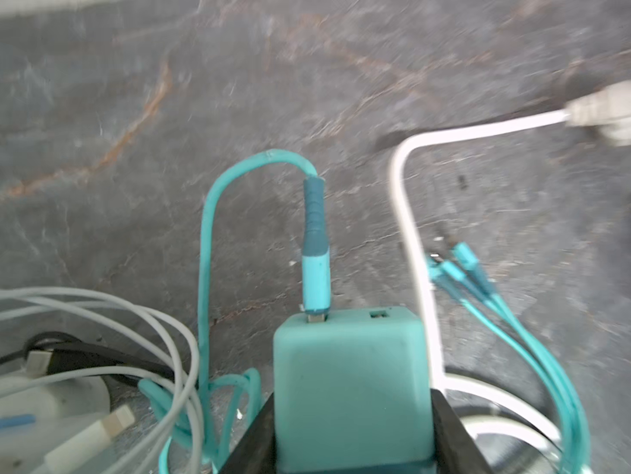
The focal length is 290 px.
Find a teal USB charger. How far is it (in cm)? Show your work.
Position in the image: (348, 358)
Edge pixels: (275, 418), (431, 408)
Apparent size = √((431 - 275)² + (418 - 408)²) = 156 px
Real size ≈ 4.0 cm
Depth = focal length × real size / apparent size = 290 × 4.0 / 156 = 7.4 cm
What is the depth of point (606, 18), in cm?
21.3
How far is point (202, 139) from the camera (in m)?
0.17
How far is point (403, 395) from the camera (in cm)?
7.4
